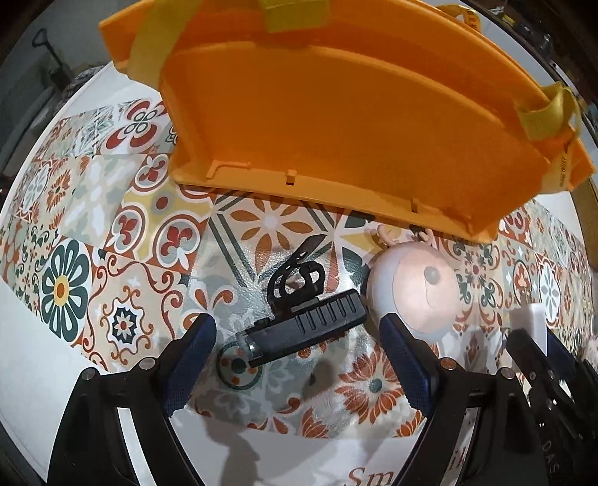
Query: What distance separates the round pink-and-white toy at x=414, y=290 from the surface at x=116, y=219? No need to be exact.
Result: Best guess: 0.23m.
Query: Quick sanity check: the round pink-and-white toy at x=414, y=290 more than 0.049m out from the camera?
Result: Yes.
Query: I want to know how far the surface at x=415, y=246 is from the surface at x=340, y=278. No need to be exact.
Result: Straight line: 0.06m.
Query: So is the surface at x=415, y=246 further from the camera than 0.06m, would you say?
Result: Yes.
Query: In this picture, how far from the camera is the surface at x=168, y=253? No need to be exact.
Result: 0.15m, roughly.
